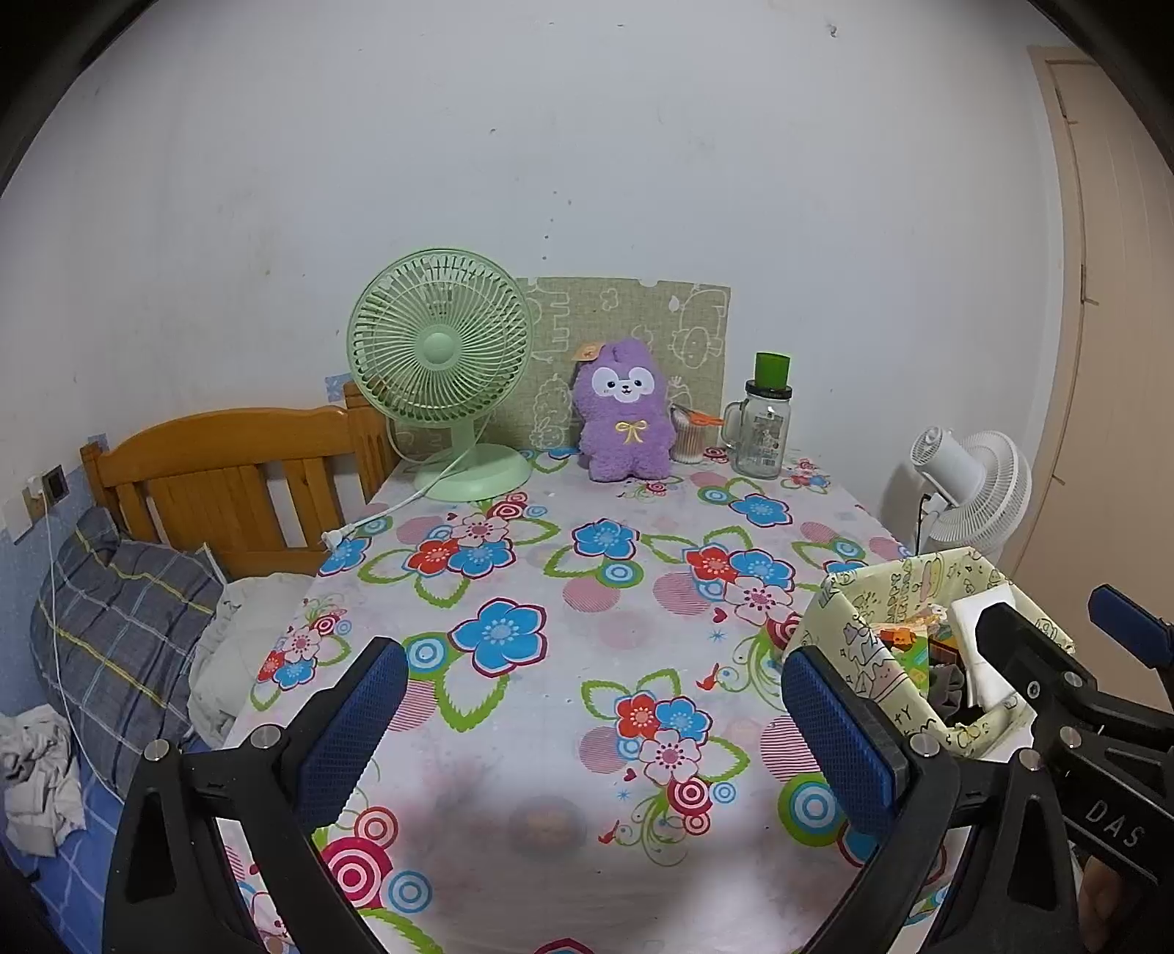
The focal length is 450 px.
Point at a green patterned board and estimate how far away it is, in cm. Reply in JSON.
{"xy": [639, 323], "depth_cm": 68.3}
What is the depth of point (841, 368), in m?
0.734
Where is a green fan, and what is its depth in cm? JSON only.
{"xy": [441, 360], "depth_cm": 46.0}
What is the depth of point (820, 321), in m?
0.691
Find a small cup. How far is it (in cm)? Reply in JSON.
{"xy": [690, 437], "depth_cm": 69.2}
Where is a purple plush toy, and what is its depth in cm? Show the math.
Pixel: (626, 415)
Edge pixels: (579, 416), (668, 405)
Span in pixels = √((668 − 579)² + (416 − 405)²) = 90 px
Real span ≈ 13.4 cm
Distance = focal length × real span / span in pixels = 450 × 13.4 / 90 = 67.0 cm
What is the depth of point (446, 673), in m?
0.333
